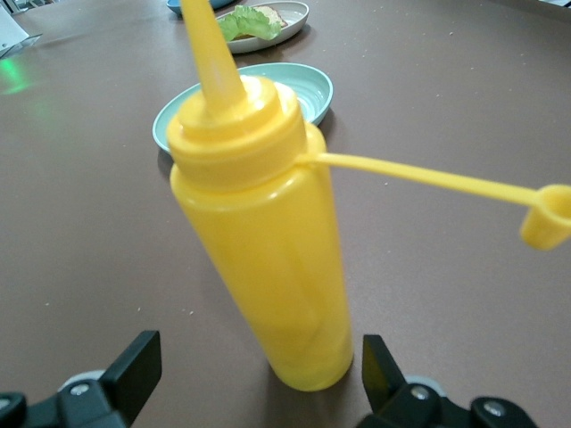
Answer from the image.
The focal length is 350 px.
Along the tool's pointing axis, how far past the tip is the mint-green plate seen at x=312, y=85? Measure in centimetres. The mint-green plate seen at x=312, y=85: 25.3 cm.
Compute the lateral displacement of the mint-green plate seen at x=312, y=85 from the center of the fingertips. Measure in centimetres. From here, 4.2 cm right.
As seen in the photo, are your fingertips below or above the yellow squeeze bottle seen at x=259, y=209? The fingertips appear below the yellow squeeze bottle seen at x=259, y=209 in the photo.
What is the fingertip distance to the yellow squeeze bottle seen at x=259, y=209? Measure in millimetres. Looks like 98 mm.
